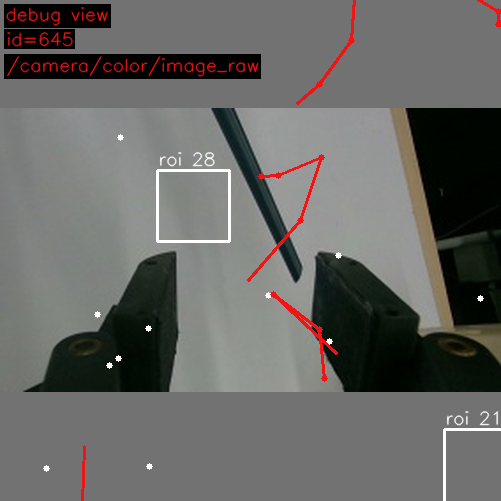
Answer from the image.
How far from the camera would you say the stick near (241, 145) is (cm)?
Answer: ~13.6 cm
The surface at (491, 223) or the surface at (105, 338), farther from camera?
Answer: the surface at (491, 223)
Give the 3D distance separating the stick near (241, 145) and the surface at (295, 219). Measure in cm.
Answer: ~15.2 cm
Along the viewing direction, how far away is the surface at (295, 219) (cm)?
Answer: ~28.3 cm
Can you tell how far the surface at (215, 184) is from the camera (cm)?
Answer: ~23.5 cm
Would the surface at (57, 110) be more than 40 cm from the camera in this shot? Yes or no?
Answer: no
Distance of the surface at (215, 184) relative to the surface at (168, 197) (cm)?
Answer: ~3.7 cm
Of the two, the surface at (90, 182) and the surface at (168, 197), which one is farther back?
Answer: the surface at (168, 197)
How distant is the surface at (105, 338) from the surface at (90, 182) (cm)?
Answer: ~13.1 cm
